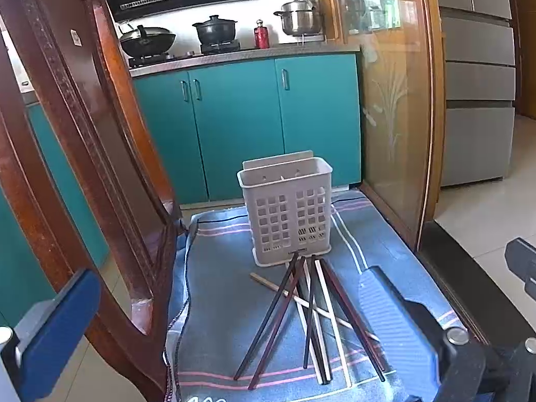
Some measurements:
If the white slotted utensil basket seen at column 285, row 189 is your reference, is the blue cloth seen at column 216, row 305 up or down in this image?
down
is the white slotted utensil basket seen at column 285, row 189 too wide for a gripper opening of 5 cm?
Yes.
